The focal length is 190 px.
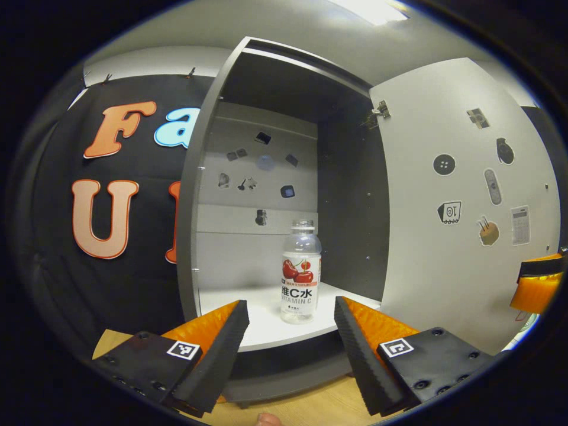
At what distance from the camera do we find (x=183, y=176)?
166 millimetres

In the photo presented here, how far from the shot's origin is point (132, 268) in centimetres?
45.6

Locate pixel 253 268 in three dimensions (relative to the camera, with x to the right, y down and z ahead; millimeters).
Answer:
(-82, 168, 481)

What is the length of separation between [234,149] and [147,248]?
0.453m

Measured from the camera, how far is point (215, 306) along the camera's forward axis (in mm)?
321

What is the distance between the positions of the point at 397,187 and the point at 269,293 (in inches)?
15.59

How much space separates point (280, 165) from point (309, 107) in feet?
0.760

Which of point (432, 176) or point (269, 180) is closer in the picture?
point (432, 176)

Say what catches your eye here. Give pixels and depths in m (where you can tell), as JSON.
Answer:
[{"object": "grey cabinet", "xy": [189, 196], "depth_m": 0.167}, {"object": "white cabinet door", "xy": [461, 236]}, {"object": "clear bottle", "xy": [300, 273]}]

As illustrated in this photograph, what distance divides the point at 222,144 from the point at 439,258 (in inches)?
23.11

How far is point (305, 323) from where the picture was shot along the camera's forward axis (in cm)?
26.8

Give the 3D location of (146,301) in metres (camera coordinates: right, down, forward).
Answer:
(-0.480, 0.346, 0.458)

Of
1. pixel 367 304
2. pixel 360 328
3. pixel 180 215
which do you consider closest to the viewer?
pixel 360 328

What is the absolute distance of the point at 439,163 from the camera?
23.2 centimetres

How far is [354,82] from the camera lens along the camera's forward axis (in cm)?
35.5

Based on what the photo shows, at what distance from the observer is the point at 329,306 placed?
34.1cm

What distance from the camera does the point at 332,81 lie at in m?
0.336

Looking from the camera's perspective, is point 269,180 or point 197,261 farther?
point 269,180
